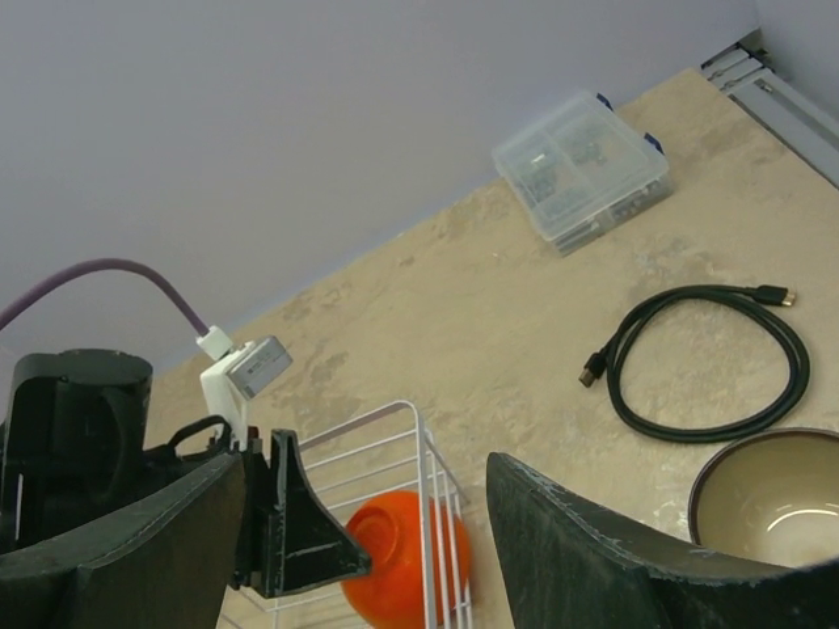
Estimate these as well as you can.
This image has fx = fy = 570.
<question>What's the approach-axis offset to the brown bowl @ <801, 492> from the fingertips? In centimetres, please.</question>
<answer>9.4</answer>
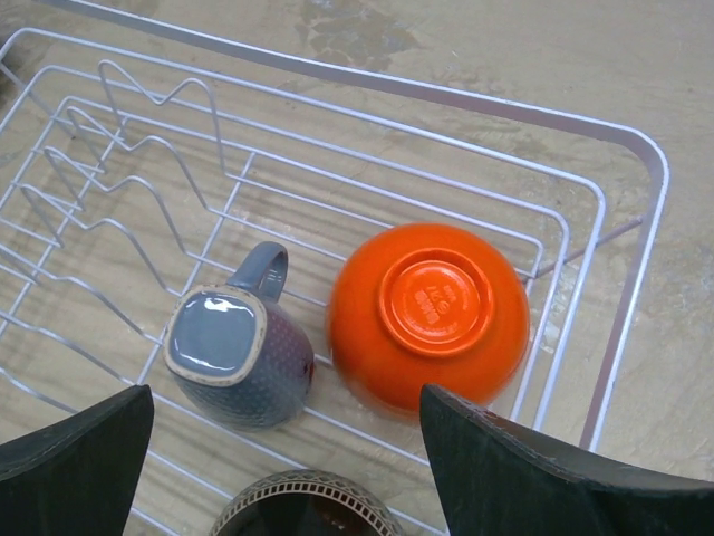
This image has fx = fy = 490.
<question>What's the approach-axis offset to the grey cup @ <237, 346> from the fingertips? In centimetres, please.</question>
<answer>4.3</answer>
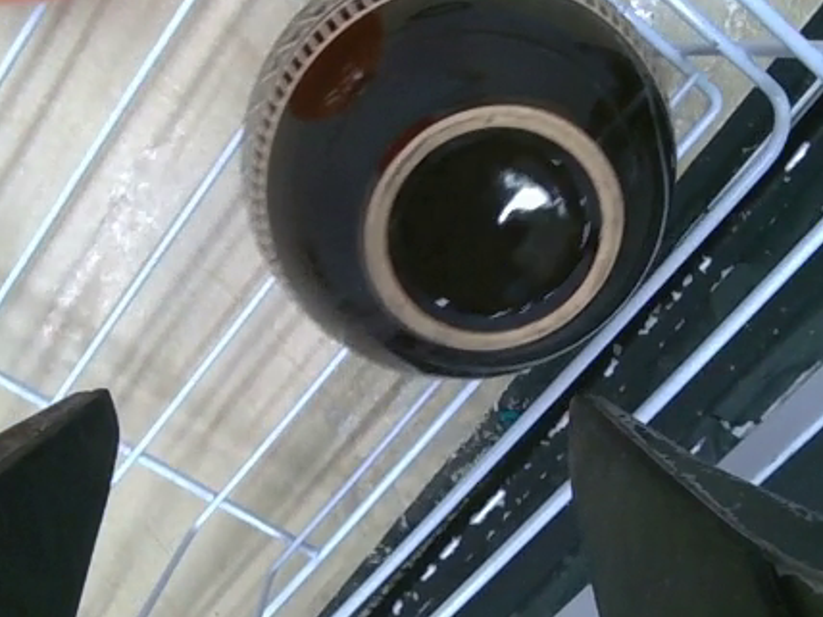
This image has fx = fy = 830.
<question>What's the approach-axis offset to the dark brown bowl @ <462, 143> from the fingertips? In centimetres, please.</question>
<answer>4.5</answer>
